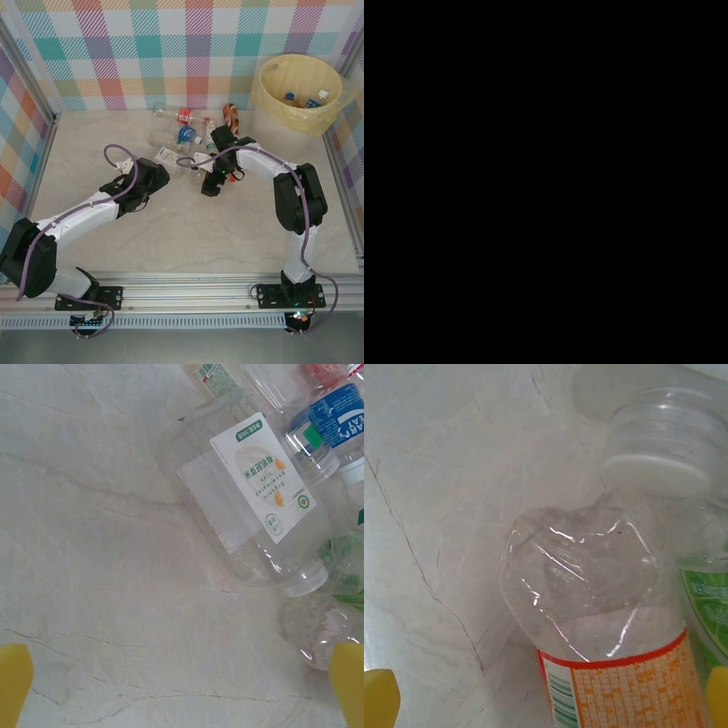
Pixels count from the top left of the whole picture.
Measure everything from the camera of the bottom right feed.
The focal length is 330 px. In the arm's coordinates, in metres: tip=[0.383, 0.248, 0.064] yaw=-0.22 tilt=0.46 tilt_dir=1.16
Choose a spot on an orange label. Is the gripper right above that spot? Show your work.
Orange label: pixel (639, 707)
Going straight down, the gripper lands at: (551, 686)
Gap right in the picture ≈ 0.022 m
Gap up in the picture ≈ -0.002 m
Picture right, in the arm's axes = (cos(yaw), sin(yaw)) = (cos(-0.22), sin(-0.22)) = (0.976, -0.218)
Picture up, in the arm's axes = (-sin(yaw), cos(yaw)) = (0.218, 0.976)
Move = gap right · picture right + gap up · picture up = 0.022 · (0.976, -0.218) + (-0.002) · (0.218, 0.976) = (0.021, -0.007) m
New position = tip + move = (0.383, 0.248) + (0.021, -0.007) = (0.404, 0.241) m
Distance to move = √(0.021² + (-0.007)²) = 0.022 m
Lined up (within 0.02 m)? 0.022 ≥ 0.02, so no
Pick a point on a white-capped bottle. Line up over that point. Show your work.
White-capped bottle: pixel (658, 455)
Going straight down, the gripper lands at: (551, 686)
Gap right in the picture ≈ 0.035 m
Gap up in the picture ≈ 0.068 m
Picture right, in the arm's axes = (cos(yaw), sin(yaw)) = (cos(-0.22), sin(-0.22)) = (0.976, -0.218)
Picture up, in the arm's axes = (-sin(yaw), cos(yaw)) = (0.218, 0.976)
Move = gap right · picture right + gap up · picture up = 0.035 · (0.976, -0.218) + 0.068 · (0.218, 0.976) = (0.049, 0.059) m
New position = tip + move = (0.383, 0.248) + (0.049, 0.059) = (0.432, 0.307) m
Distance to move = √(0.049² + 0.059²) = 0.077 m
Lined up already (within 0.02 m)? 0.077 ≥ 0.02, so no
